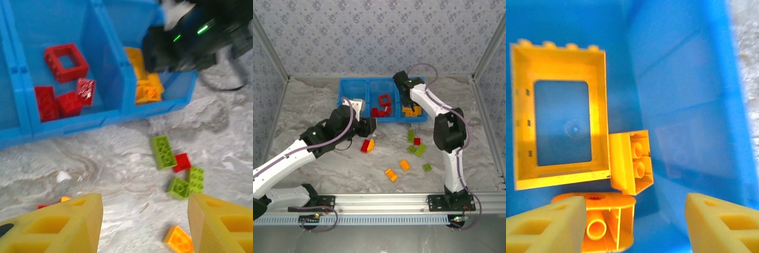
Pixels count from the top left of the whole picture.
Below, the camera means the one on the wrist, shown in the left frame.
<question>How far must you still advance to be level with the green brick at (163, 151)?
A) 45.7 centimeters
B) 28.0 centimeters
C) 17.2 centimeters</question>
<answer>B)</answer>
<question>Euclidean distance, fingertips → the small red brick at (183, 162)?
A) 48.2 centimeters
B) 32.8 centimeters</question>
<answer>B)</answer>
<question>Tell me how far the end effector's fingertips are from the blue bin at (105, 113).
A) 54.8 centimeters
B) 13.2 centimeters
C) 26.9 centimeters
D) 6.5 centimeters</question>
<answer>C)</answer>
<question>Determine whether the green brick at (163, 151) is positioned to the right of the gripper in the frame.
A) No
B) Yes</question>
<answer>B)</answer>
